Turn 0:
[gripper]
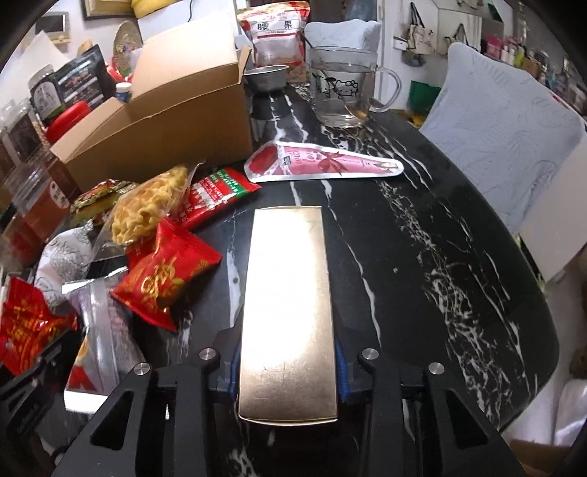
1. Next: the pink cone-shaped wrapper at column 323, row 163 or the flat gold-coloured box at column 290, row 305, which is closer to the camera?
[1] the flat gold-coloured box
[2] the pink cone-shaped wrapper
[1] the flat gold-coloured box
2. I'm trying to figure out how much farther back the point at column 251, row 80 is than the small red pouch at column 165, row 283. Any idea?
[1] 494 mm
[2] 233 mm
[2] 233 mm
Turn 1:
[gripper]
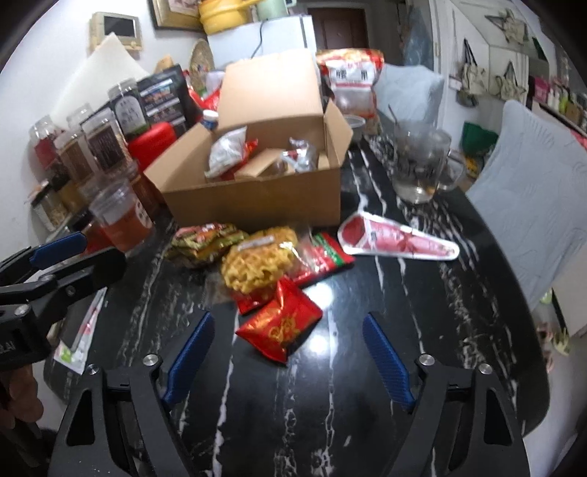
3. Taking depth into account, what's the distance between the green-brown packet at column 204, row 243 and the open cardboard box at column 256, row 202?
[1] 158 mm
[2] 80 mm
[2] 80 mm
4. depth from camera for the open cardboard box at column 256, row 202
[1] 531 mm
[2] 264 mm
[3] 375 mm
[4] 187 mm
[2] 264 mm
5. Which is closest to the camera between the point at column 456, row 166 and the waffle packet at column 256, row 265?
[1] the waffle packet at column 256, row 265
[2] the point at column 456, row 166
[1] the waffle packet at column 256, row 265
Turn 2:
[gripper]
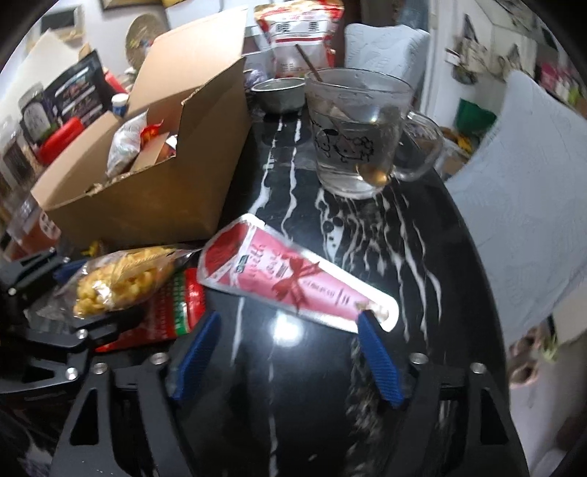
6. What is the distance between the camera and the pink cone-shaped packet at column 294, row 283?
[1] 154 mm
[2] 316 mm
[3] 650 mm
[1] 154 mm
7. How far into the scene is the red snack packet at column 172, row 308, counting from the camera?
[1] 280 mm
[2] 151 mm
[2] 151 mm
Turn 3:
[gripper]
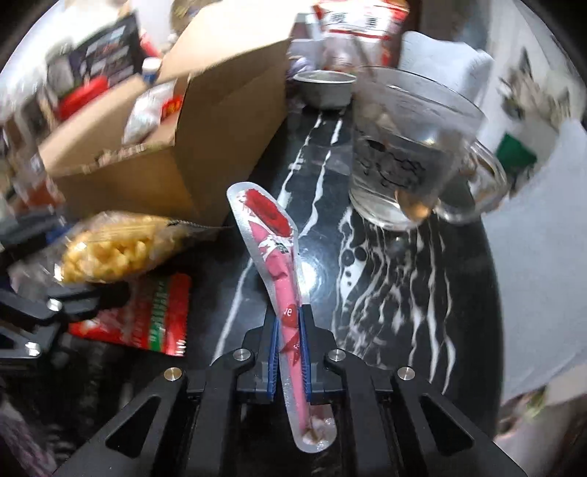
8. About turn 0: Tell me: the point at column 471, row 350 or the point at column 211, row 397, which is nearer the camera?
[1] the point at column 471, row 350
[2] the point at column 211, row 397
[2] the point at column 211, row 397
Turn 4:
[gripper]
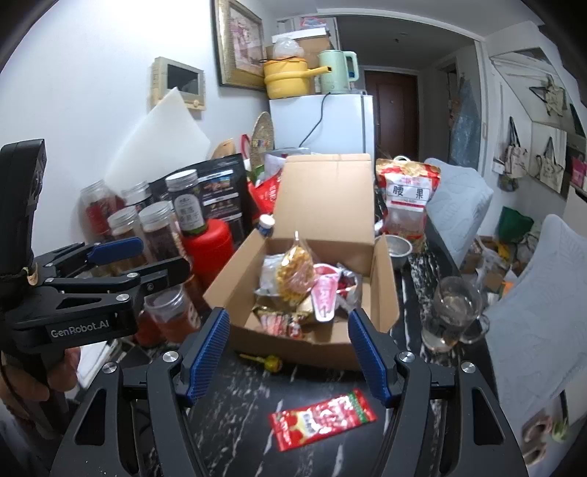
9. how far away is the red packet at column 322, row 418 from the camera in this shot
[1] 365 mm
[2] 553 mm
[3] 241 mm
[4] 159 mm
[3] 241 mm
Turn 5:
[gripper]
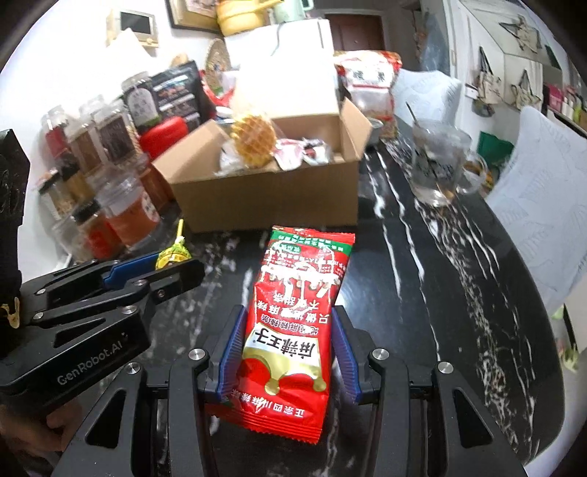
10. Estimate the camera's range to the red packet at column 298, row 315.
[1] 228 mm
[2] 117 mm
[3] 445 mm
[2] 117 mm
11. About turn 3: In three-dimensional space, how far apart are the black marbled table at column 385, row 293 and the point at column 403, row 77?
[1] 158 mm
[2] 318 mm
[1] 158 mm
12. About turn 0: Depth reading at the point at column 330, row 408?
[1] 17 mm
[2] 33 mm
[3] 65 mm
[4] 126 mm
[3] 65 mm
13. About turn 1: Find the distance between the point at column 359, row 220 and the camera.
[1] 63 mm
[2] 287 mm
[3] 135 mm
[2] 287 mm
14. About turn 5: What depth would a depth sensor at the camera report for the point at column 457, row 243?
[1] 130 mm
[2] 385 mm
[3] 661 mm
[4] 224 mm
[4] 224 mm
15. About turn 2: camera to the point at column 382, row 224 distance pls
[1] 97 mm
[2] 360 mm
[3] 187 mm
[3] 187 mm
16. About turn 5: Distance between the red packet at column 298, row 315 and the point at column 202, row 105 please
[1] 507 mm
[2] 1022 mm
[1] 507 mm
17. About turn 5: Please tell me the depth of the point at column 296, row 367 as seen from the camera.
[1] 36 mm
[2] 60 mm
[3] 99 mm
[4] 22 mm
[3] 99 mm
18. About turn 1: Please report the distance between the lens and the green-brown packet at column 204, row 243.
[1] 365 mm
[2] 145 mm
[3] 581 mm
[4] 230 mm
[4] 230 mm
